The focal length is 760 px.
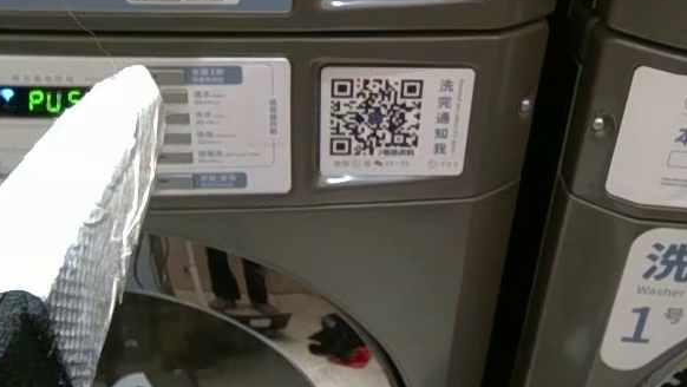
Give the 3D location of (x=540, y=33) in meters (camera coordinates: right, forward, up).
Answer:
(0.130, 0.496, 0.106)

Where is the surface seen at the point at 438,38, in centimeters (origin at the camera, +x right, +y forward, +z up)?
(6.0, 47.4, 9.8)

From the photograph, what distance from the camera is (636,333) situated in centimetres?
60.8

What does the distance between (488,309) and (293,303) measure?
0.166m

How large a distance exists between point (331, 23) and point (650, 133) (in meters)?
0.226

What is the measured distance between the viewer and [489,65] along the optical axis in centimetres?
48.9

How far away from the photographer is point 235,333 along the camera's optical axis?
632 mm

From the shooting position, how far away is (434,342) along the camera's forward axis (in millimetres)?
647

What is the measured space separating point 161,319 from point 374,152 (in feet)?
0.742

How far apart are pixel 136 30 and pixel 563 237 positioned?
0.343 metres

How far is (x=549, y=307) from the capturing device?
2.063ft

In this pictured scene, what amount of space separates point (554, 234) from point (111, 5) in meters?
0.362

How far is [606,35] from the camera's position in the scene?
487mm

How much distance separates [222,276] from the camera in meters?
0.589

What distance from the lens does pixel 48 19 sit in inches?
17.67

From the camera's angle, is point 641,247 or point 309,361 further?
point 309,361

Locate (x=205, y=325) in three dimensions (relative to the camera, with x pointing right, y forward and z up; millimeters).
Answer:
(-107, 625, -102)

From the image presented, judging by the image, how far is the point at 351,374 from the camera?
2.186 feet

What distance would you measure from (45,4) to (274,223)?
0.209m
